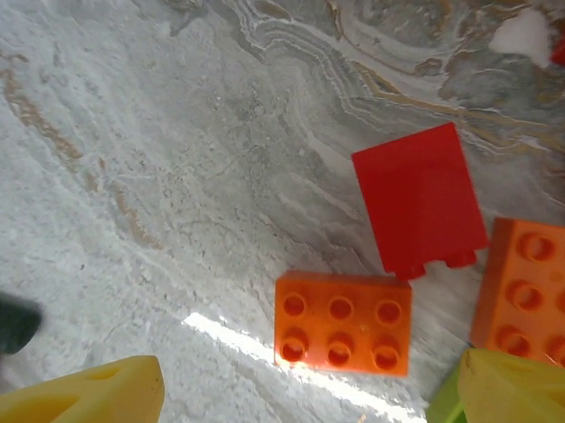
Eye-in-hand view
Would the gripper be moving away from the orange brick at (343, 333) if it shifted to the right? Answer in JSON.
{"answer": false}
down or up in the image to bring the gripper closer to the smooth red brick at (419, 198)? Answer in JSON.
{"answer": "up"}
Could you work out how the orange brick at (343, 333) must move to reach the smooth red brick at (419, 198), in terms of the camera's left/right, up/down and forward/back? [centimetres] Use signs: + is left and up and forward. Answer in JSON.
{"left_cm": -2.1, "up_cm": 4.6, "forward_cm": -1.9}
